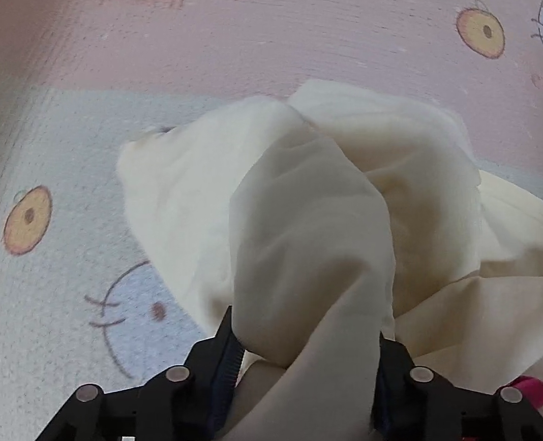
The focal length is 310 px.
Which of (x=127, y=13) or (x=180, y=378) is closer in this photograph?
(x=180, y=378)

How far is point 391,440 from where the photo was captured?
60 mm

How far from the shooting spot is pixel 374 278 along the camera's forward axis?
0.305ft

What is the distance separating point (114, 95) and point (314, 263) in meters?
0.265

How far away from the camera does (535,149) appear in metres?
0.241

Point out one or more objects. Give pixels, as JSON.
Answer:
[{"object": "crumpled cream cotton garment", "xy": [353, 252]}]

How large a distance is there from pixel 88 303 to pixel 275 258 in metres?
0.174

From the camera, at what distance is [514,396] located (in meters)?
0.054

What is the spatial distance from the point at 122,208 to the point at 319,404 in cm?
20.3

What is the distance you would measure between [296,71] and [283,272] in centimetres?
23.1

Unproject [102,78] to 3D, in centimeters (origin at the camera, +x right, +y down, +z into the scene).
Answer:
(-17.3, -14.2, 26.0)

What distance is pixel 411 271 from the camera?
0.576ft

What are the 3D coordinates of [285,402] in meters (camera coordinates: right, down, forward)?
(0.003, 0.045, 0.068)

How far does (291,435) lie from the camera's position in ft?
0.207

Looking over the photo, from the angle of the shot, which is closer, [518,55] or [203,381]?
[203,381]

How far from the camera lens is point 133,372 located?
0.181 m

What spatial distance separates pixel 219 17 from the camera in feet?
0.915
